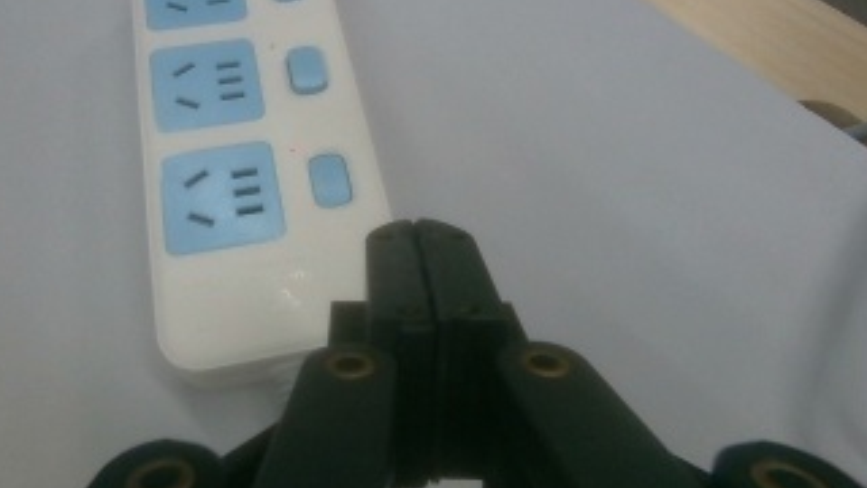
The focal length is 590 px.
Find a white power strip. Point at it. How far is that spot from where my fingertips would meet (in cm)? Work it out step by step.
Where the fingertips would meet: at (408, 264), depth ≈ 11.2 cm
White power strip: at (261, 169), depth ≈ 17.9 cm
Ahead = object depth - fingertip depth = 17.9 - 11.2 = 6.7 cm
Right of the fingertips ≈ -3.9 cm
Down from the fingertips ≈ -2.5 cm
Distance = √(ahead² + right² + down²) = √(6.7² + (-3.9)² + (-2.5)²) = 8.1 cm
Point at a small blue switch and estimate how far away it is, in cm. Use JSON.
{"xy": [326, 166], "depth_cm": 18.1}
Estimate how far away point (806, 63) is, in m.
0.284
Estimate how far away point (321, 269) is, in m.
0.167
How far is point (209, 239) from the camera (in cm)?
16.8
